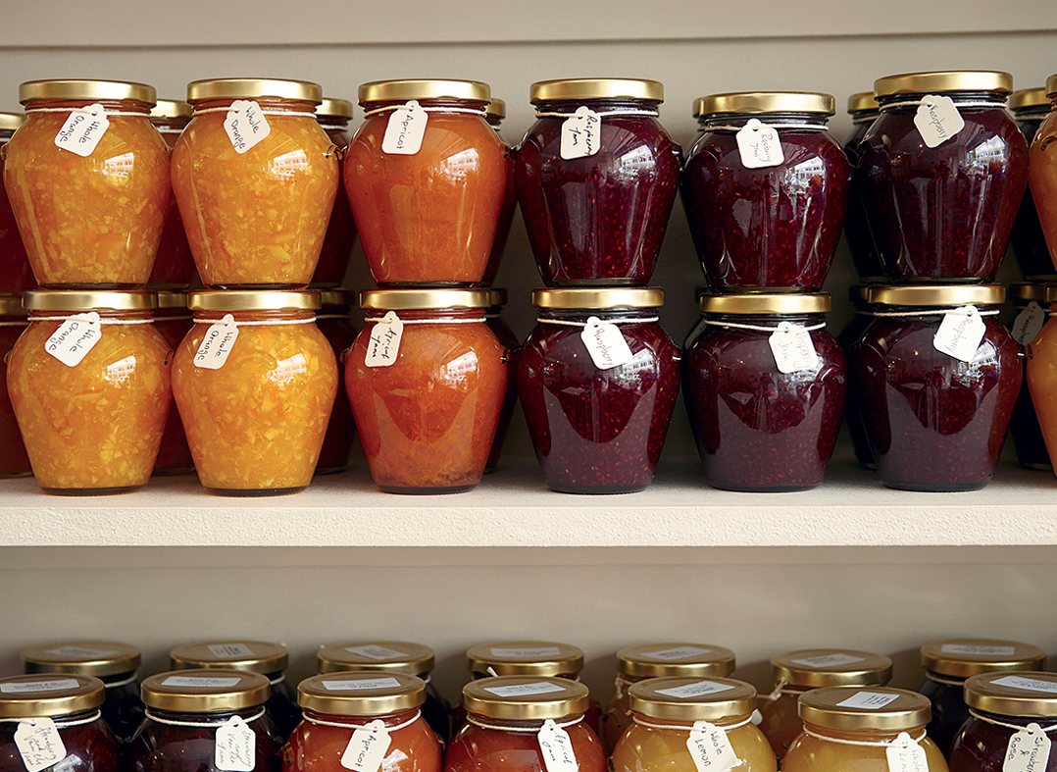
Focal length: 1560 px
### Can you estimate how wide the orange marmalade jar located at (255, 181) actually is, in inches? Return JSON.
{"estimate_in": 3.3}

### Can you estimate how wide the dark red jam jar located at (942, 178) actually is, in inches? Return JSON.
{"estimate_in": 3.4}

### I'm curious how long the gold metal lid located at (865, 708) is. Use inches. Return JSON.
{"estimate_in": 2.6}

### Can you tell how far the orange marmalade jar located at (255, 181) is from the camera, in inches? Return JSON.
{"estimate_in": 30.4}

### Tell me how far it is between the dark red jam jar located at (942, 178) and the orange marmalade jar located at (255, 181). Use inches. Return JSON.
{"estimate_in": 13.4}

